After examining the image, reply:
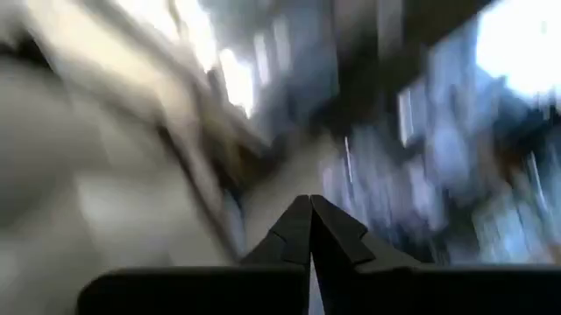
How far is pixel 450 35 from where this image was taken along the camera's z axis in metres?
1.943

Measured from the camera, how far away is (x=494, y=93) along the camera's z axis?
1.999 metres

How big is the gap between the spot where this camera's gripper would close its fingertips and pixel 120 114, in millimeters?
555

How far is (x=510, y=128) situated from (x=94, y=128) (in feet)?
8.103

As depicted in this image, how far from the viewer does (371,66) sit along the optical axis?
1915mm

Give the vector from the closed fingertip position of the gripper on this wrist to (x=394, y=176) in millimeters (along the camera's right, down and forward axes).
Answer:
(717, 109, 1803)

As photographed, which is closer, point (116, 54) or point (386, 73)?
point (116, 54)

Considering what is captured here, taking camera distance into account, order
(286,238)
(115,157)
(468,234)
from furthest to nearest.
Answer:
1. (468,234)
2. (115,157)
3. (286,238)

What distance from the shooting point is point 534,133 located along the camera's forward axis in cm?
198.7

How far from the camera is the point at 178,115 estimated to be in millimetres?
683

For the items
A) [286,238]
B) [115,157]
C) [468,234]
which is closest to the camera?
[286,238]

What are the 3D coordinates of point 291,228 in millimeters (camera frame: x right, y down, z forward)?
(1, 19, 75)

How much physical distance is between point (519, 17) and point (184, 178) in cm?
246.9

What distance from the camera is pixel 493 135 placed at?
2.009m

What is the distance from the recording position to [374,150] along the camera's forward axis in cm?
190.6

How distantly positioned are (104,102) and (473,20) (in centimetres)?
231.7

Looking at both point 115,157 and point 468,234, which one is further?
point 468,234

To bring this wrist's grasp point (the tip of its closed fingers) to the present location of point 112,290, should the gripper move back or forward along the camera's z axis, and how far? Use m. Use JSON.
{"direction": "back", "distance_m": 0.075}

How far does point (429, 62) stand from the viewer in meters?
1.952

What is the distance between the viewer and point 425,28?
1.929 m

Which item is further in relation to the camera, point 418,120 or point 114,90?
point 418,120

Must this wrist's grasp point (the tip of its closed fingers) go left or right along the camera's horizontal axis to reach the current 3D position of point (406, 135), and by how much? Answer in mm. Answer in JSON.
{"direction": "right", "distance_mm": 814}

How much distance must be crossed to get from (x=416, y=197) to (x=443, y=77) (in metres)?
0.858

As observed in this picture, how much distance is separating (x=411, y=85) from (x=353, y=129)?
51.9 cm

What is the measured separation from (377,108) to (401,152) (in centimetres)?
34.8

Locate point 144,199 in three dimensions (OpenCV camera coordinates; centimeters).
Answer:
(-27.6, 8.3, 55.1)

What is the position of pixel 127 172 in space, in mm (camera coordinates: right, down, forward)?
(-301, 29, 537)
